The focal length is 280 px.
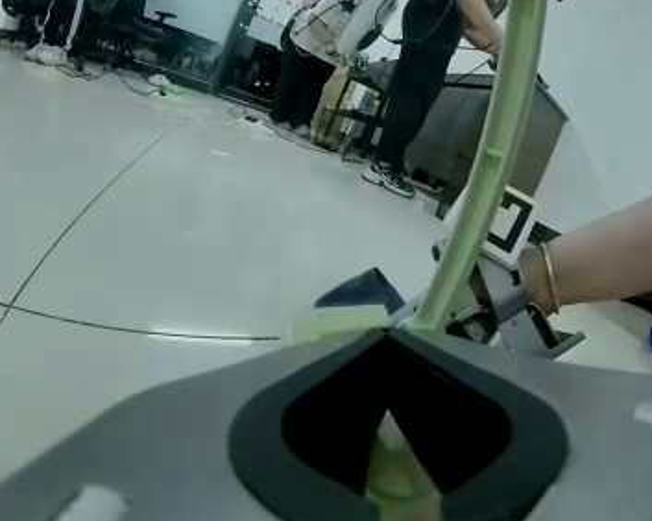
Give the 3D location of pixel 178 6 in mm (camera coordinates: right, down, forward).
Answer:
(-1747, -2566, 2104)

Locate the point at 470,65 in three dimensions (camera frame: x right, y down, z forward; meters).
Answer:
(1.140, -1.553, 1.683)

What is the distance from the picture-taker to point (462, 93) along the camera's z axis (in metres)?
1.20

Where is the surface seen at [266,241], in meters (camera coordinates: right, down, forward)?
(-0.088, -0.027, 0.419)

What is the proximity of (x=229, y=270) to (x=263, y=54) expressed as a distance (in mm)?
3339

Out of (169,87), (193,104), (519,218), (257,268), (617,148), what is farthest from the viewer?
(169,87)

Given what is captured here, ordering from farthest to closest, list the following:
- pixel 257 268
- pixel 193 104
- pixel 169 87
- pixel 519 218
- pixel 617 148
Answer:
pixel 169 87, pixel 193 104, pixel 617 148, pixel 257 268, pixel 519 218

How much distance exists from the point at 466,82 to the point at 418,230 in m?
1.06

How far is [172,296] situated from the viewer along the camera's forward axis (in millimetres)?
261

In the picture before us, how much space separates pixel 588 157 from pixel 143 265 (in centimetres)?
174.2

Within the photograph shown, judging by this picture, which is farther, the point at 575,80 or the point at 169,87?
the point at 169,87

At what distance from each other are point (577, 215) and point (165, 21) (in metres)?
4.04

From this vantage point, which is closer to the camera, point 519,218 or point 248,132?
point 519,218

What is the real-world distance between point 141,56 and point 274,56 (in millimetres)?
1512

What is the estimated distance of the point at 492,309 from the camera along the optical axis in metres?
0.19

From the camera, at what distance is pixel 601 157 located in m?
0.91

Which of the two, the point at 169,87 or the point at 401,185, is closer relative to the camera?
the point at 401,185

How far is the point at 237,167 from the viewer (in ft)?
2.27

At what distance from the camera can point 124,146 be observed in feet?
1.70

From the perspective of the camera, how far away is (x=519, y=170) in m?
1.10

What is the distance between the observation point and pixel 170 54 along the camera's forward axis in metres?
2.40

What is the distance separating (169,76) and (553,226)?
12.134ft

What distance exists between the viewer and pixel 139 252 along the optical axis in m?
0.29
